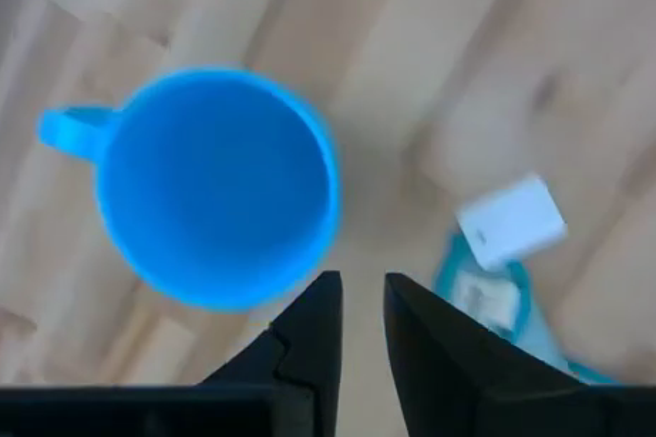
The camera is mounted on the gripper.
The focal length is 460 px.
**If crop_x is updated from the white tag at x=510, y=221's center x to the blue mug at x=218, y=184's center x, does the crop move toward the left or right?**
left

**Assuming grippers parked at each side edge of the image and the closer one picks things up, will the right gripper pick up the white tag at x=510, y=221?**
yes

